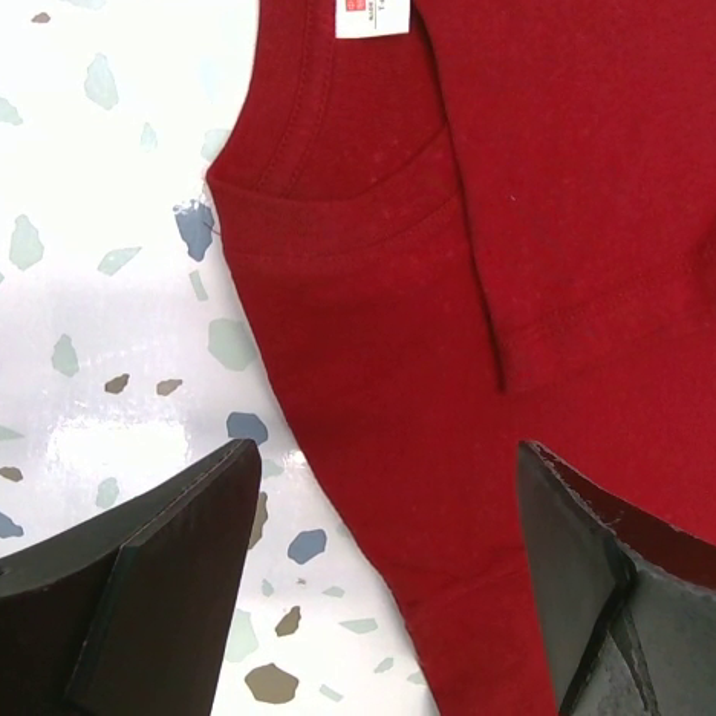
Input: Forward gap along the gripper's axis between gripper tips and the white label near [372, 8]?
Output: around 0.143m
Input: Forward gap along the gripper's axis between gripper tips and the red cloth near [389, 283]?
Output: around 0.084m
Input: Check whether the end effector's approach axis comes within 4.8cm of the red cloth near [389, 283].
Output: yes
